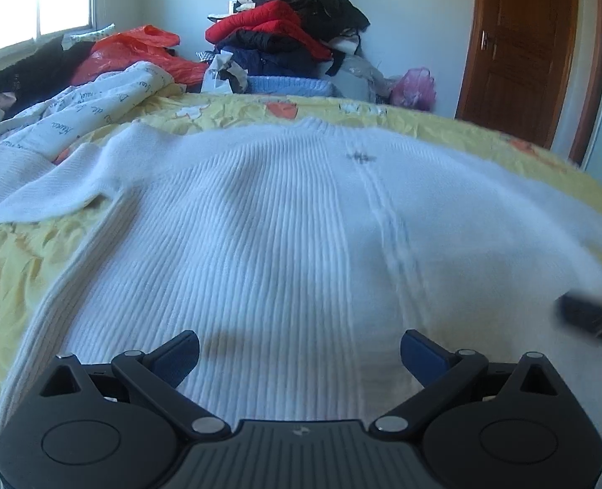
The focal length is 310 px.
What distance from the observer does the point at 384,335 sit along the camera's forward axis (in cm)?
18.9

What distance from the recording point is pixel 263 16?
1.337 meters

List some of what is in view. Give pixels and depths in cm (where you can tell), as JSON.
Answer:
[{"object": "white sweater", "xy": [287, 247], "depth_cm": 24.8}, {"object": "yellow bedspread", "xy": [8, 264]}]

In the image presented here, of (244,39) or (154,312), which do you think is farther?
(244,39)

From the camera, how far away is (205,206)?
285mm

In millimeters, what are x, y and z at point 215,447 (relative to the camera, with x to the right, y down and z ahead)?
(-17, 40, 51)

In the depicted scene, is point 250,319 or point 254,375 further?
point 250,319

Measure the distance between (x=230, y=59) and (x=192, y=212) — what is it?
701 millimetres

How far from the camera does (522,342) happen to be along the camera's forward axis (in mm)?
185

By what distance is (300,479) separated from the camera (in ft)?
0.144

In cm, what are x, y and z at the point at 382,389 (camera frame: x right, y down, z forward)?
(4.6, 8.2, 15.9)

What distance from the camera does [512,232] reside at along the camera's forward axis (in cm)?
30.2

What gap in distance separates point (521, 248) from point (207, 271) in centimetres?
31.6

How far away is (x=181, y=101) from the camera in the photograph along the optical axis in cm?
59.9

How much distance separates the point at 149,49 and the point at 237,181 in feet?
2.609

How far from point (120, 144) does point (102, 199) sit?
0.120m

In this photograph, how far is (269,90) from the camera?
2.766 feet

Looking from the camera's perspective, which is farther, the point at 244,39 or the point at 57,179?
the point at 244,39
